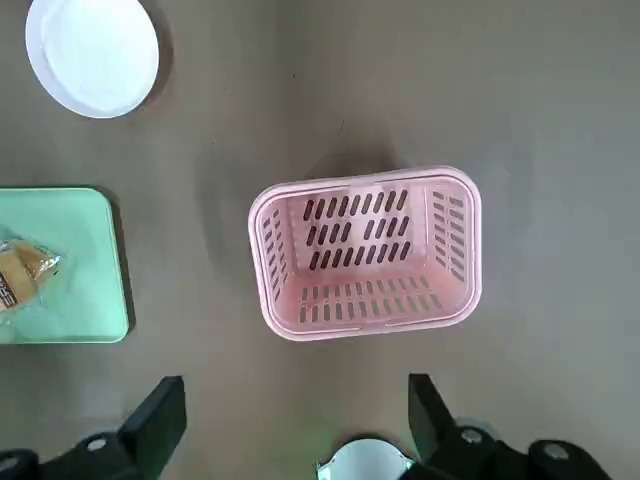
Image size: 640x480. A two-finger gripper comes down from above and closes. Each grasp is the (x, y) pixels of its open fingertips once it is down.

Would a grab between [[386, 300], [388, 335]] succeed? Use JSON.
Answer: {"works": true}

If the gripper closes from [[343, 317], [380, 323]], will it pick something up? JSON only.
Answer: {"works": false, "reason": "too_narrow"}

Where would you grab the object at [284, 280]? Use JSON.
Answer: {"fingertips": [[358, 164], [360, 193]]}

